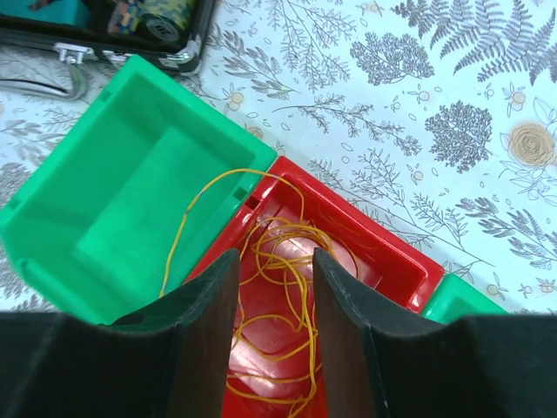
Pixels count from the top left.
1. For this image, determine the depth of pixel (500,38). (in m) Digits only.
0.302
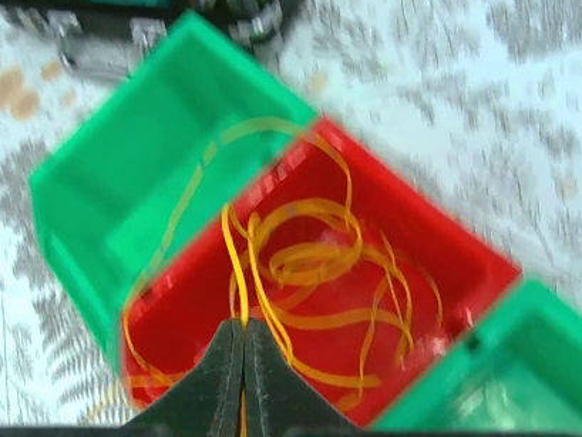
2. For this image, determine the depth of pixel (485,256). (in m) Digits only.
0.226
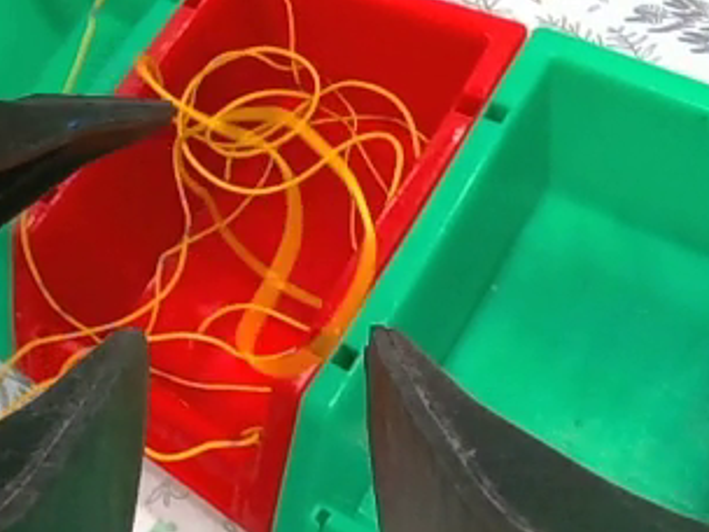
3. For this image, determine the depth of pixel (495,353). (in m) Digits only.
0.331
